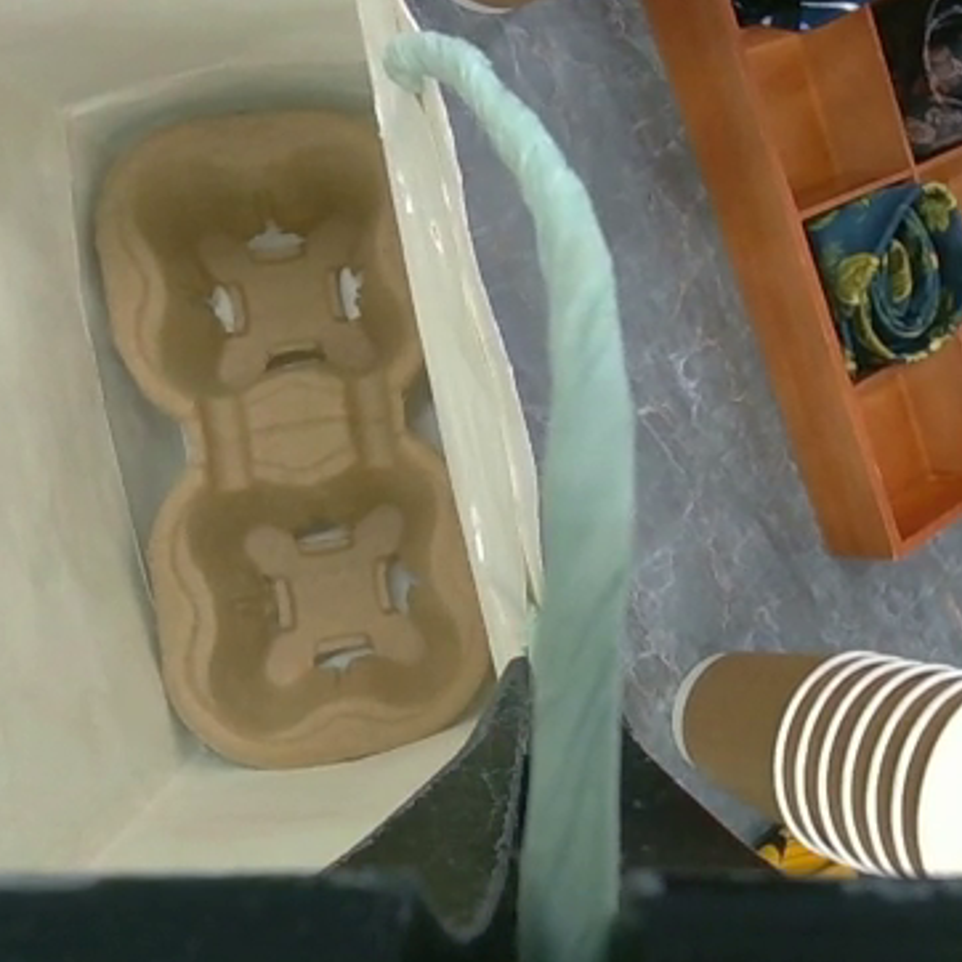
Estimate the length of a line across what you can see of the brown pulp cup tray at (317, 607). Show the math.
Real size ≈ 20.7 cm
Opposite edges: (210, 121), (346, 758)
Size in pixels = √((346 - 210)² + (758 - 121)²) = 651 px
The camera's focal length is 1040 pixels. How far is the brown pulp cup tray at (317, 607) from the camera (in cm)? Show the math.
Depth = focal length × real size / size in pixels = 1040 × 20.7 / 651 = 33.1 cm
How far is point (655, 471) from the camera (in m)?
0.500
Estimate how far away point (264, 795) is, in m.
0.319
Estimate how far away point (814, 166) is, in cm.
53.8
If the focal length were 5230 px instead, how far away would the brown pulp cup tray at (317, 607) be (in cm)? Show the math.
Depth = focal length × real size / size in pixels = 5230 × 20.7 / 651 = 166.3 cm
